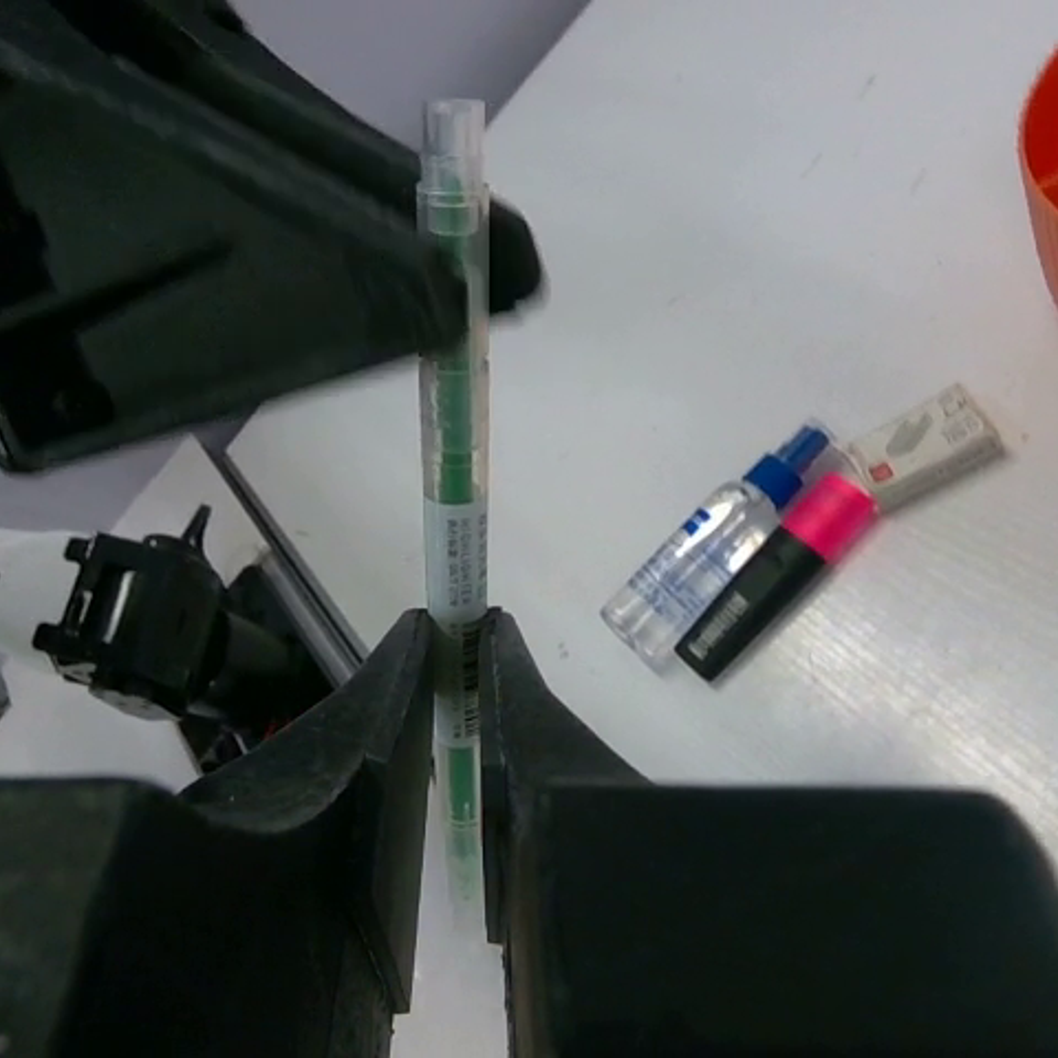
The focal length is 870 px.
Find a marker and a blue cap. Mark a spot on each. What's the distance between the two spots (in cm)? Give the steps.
Marker: at (827, 523), depth ≈ 36.7 cm
Blue cap: at (776, 474), depth ≈ 38.3 cm
Offset across the image ≈ 2.7 cm
Depth offset = 38.3 − 36.7 = 1.6 cm
Straight-line distance = √(offset across the image² + depth offset²) = √(2.7² + 1.6²) = 3.1 cm
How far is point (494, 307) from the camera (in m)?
0.122
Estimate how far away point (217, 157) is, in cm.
11.6
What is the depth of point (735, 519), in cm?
38.3
